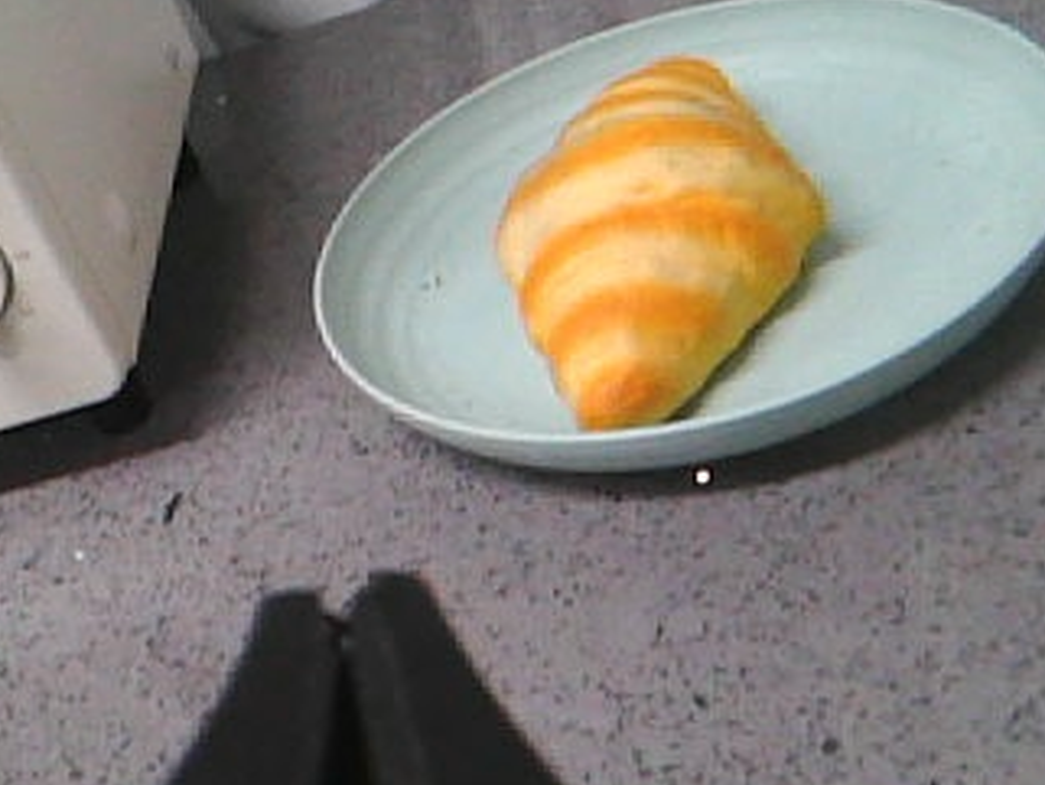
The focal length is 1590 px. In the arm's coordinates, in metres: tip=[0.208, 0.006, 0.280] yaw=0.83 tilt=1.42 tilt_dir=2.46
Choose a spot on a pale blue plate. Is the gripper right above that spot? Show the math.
Pale blue plate: pixel (932, 138)
Where the gripper would land: below the picture
Offset right in the picture ≈ 0.110 m
Offset up in the picture ≈ 0.302 m
Picture right, in the arm's axes = (cos(yaw), sin(yaw)) = (cos(0.83), sin(0.83)) = (0.675, 0.738)
Picture up, in the arm's axes = (-sin(yaw), cos(yaw)) = (-0.738, 0.675)
Move = offset right * picture right + offset up * picture up = 0.110 * (0.675, 0.738) + 0.302 * (-0.738, 0.675) = (-0.149, 0.285) m
Target = tip + move = (0.208, 0.006) + (-0.149, 0.285) = (0.059, 0.291) m
Distance to move = sqrt((-0.149)^2 + 0.285^2) = 0.322 m
Lined up (within 0.02 m)? 0.322 >= 0.02, so no
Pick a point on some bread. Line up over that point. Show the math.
Bread: pixel (662, 242)
Where the gripper would land: below the picture
Offset right in the picture ≈ 0.034 m
Offset up in the picture ≈ 0.245 m
Picture right, in the arm's axes = (cos(yaw), sin(yaw)) = (cos(0.83), sin(0.83)) = (0.675, 0.738)
Picture up, in the arm's axes = (-sin(yaw), cos(yaw)) = (-0.738, 0.675)
Move = offset right * picture right + offset up * picture up = 0.034 * (0.675, 0.738) + 0.245 * (-0.738, 0.675) = (-0.158, 0.190) m
Target = tip + move = (0.208, 0.006) + (-0.158, 0.190) = (0.050, 0.196) m
Distance to move = sqrt((-0.158)^2 + 0.190^2) = 0.247 m
Lined up before the move (within 0.02 m)? 0.247 >= 0.02, so no
